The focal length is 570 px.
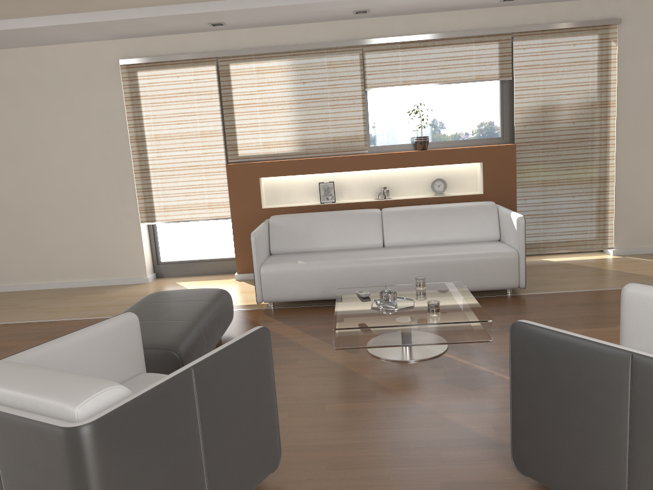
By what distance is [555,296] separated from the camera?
4545mm

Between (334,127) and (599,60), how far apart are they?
8.65ft

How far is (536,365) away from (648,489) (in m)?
0.49

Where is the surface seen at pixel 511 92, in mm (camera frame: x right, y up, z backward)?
(1893, 1554, -5779)

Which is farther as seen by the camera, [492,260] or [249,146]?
[249,146]

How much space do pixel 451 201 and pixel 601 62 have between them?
6.37ft

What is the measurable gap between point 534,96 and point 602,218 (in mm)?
1425

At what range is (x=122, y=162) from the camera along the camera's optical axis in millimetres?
5885

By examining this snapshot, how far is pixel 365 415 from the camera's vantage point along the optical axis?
9.24ft

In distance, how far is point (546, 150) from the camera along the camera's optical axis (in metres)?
5.65

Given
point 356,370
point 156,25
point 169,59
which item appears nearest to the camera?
point 356,370

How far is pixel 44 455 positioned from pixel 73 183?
195 inches

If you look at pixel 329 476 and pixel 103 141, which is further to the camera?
pixel 103 141

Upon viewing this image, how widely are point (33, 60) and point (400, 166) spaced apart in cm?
387

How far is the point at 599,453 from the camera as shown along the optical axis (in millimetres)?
1855

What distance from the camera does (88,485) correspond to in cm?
151

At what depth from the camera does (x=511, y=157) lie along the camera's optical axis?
5593mm

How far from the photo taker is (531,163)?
568cm

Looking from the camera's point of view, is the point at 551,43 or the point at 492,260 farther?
the point at 551,43

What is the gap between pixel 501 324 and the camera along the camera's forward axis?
157 inches

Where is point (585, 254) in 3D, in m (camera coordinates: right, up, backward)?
(2.73, -0.10, -5.96)

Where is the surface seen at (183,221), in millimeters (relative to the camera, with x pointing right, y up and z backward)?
(-1506, 245, -5948)

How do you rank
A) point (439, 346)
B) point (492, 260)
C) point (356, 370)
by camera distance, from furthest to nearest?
point (492, 260) → point (439, 346) → point (356, 370)
